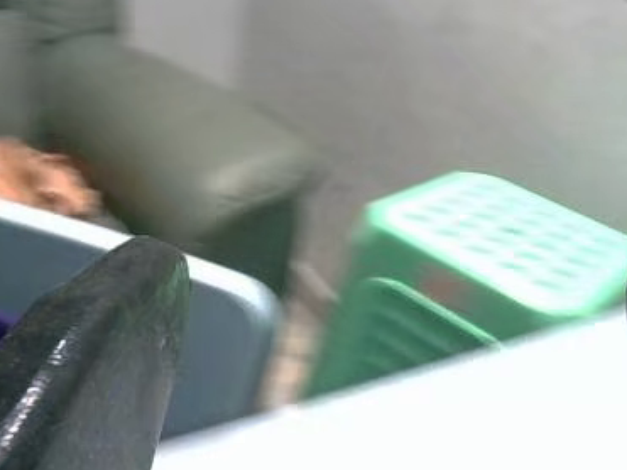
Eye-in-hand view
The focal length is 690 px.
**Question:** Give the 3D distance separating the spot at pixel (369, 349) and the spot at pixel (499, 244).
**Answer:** Approximately 19.2 centimetres

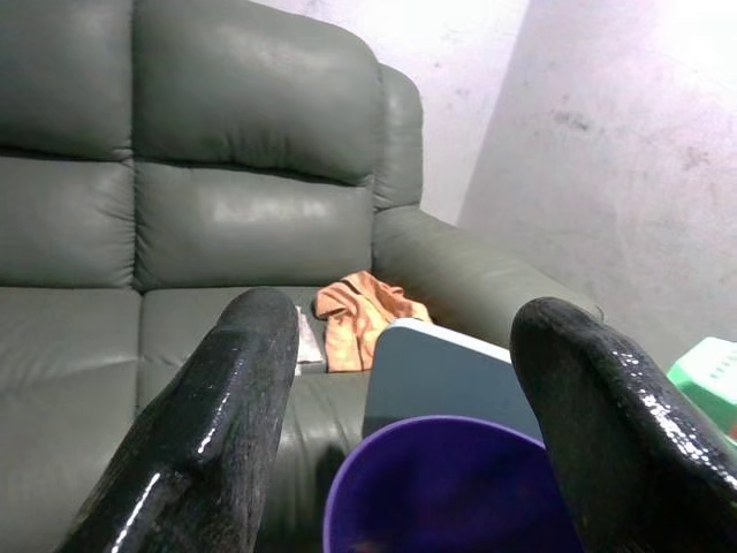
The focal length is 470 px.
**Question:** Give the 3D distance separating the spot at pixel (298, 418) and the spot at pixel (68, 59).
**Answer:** Approximately 75.2 centimetres

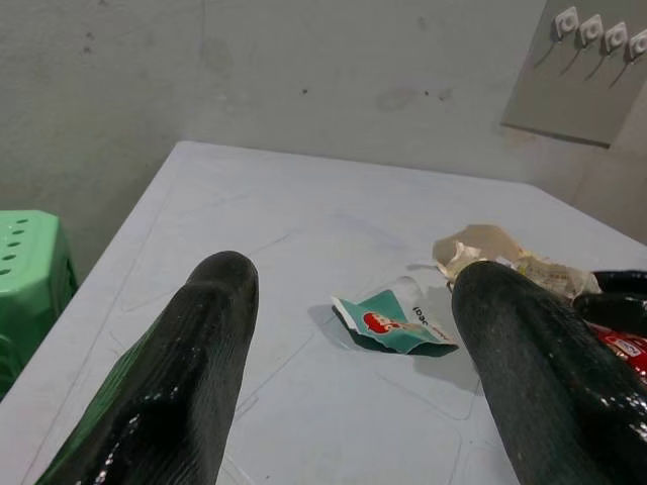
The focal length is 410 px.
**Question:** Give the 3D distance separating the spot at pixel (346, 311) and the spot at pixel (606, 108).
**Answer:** Approximately 91.8 centimetres

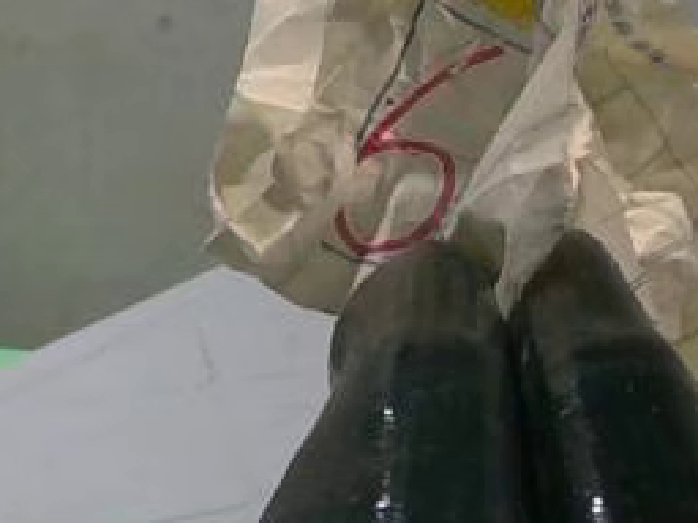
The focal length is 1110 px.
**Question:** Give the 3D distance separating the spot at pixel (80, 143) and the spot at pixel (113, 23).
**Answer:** Approximately 10.3 centimetres

